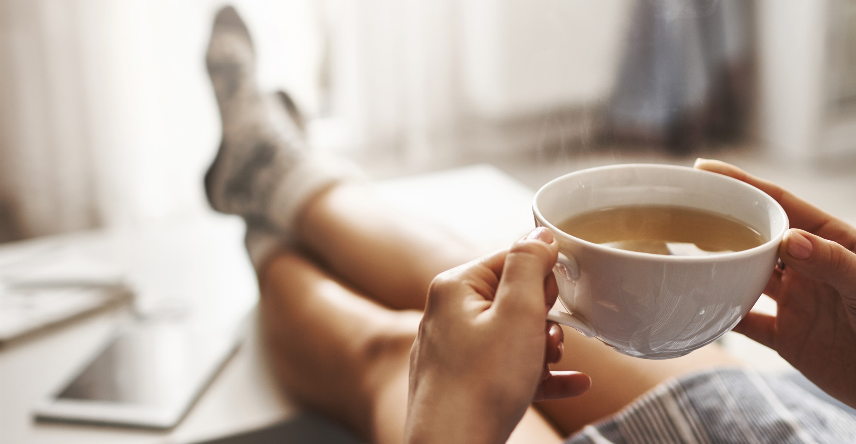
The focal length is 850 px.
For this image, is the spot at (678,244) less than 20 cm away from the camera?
no

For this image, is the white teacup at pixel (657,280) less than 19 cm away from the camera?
no

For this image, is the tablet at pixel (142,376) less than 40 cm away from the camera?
no

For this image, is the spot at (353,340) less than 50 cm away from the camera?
no

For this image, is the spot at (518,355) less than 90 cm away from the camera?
yes

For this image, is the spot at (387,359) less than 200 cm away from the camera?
yes

